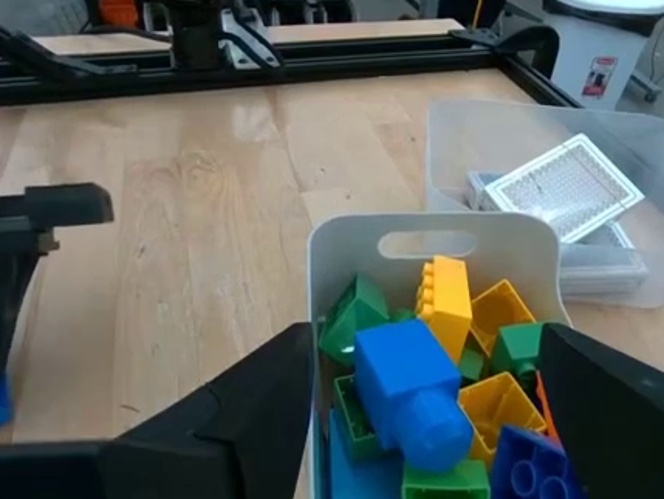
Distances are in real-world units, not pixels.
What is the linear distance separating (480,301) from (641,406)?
19.8 centimetres

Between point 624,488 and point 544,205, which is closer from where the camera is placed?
point 624,488

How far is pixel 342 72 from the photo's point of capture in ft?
1.913

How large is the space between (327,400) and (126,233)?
0.220m

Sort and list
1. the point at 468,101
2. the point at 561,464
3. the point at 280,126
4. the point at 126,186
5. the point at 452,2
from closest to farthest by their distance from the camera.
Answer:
the point at 561,464
the point at 468,101
the point at 126,186
the point at 280,126
the point at 452,2

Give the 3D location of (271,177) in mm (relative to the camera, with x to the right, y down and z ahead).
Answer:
(-50, -62, 439)

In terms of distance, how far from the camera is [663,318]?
1.051 ft

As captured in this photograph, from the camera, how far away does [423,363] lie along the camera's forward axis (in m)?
0.187

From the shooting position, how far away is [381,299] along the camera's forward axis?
25.4 cm

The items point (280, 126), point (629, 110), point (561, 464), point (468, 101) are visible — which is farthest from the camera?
point (629, 110)

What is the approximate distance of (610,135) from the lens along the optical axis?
370 millimetres

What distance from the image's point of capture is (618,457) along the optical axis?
0.235 feet

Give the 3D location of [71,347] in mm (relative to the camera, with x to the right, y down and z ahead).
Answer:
(-151, 58, 308)

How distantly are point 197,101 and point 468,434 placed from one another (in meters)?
0.468

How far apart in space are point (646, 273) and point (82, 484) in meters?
0.348

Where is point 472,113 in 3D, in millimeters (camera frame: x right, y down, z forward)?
(111, -106, 384)

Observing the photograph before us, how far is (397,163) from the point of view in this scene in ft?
1.503

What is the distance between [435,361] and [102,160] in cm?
37.7

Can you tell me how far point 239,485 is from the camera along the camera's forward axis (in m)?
0.063

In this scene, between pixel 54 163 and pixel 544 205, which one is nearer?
pixel 544 205

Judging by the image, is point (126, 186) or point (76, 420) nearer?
point (76, 420)

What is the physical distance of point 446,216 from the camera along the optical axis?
0.272m

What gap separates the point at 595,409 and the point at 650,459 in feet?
0.047
